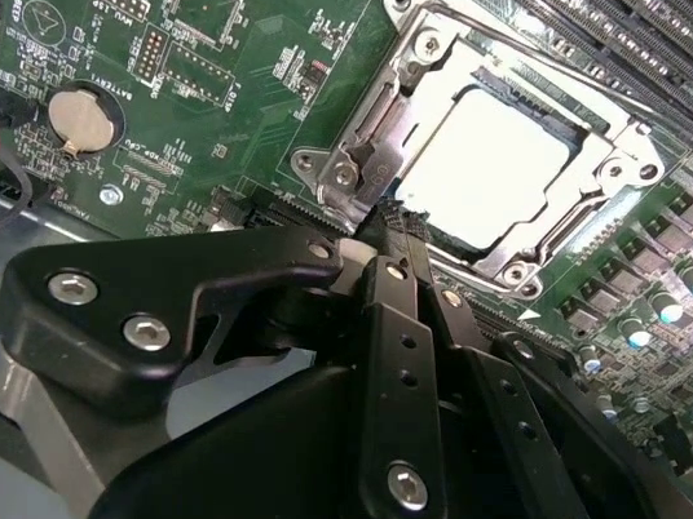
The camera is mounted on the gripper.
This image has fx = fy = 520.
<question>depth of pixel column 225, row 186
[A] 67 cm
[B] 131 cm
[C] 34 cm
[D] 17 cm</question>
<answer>D</answer>
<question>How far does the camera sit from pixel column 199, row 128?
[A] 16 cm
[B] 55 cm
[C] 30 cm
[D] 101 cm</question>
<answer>A</answer>
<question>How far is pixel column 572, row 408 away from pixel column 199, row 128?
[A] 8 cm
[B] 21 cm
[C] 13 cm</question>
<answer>C</answer>
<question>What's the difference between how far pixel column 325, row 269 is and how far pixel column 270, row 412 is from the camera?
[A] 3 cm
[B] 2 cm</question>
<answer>A</answer>
